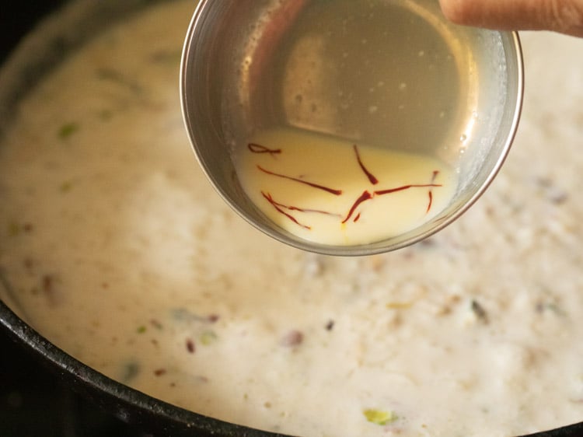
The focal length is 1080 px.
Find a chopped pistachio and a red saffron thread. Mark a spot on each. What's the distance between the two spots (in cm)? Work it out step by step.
Chopped pistachio: at (379, 416), depth ≈ 24.9 cm
Red saffron thread: at (302, 182), depth ≈ 23.4 cm
Offset across the image ≈ 5.6 cm
Depth offset = 24.9 - 23.4 = 1.5 cm
Straight-line distance = sqrt(offset across the image^2 + depth offset^2) = sqrt(5.6^2 + 1.5^2) = 5.8 cm
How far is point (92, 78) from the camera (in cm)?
32.4
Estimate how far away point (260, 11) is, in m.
0.235
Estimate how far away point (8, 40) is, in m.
0.319
